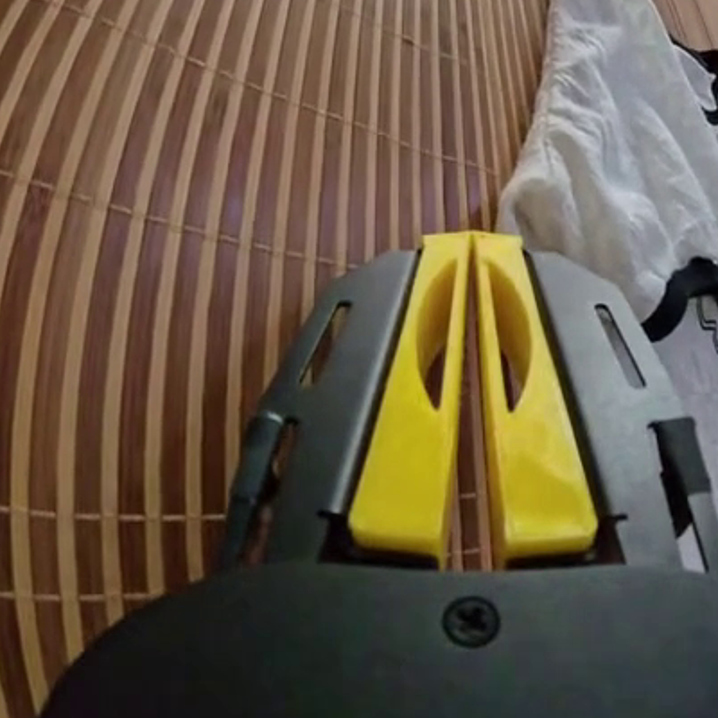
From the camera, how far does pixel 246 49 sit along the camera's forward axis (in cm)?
18.6

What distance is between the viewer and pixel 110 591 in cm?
14.0

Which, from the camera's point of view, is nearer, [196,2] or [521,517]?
[521,517]

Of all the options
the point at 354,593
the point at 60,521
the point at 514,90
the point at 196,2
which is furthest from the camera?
the point at 514,90

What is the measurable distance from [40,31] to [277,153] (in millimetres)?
105

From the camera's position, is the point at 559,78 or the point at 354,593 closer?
the point at 354,593

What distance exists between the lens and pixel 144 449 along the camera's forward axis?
0.502 feet

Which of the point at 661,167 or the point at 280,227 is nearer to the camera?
the point at 280,227

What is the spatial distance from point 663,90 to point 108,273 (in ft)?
1.409

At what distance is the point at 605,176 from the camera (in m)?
0.239

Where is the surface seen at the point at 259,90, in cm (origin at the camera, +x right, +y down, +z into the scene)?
(-4.5, -10.7, 18.8)

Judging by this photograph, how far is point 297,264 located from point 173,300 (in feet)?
0.161

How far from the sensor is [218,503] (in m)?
0.163

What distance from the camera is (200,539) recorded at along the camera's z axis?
0.157 metres

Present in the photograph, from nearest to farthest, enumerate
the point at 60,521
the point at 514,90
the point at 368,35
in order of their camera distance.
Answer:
1. the point at 60,521
2. the point at 368,35
3. the point at 514,90

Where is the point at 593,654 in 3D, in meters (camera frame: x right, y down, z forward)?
(0.023, 0.034, 0.048)

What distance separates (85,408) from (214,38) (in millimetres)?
149

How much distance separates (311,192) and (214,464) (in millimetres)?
108

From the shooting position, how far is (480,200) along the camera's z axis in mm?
243

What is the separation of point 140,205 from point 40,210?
3.4 centimetres

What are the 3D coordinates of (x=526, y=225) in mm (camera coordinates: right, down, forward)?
(83, -65, 235)

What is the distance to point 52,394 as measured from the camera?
140mm

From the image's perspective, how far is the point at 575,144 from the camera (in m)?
0.238
